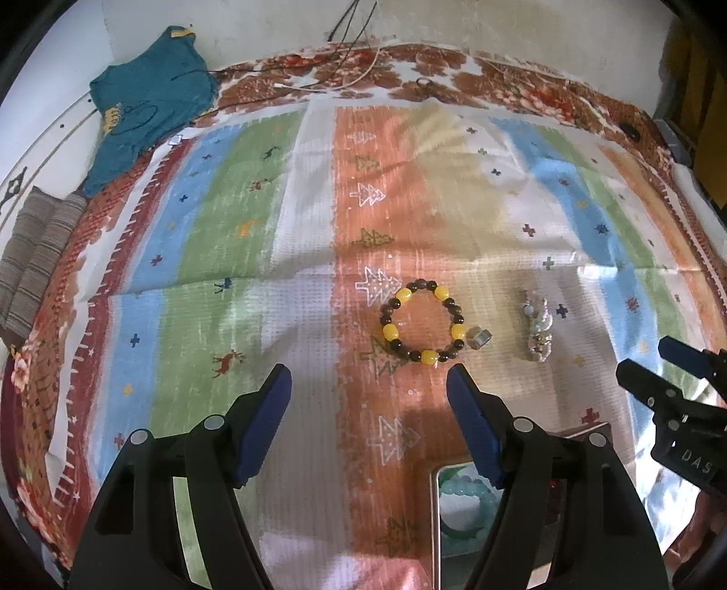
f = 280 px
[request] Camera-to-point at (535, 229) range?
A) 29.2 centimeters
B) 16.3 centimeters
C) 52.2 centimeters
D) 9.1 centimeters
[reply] A) 29.2 centimeters
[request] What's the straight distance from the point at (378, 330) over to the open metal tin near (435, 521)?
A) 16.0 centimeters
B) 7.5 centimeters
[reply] A) 16.0 centimeters
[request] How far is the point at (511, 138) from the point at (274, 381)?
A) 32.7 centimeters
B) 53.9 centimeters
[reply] B) 53.9 centimeters
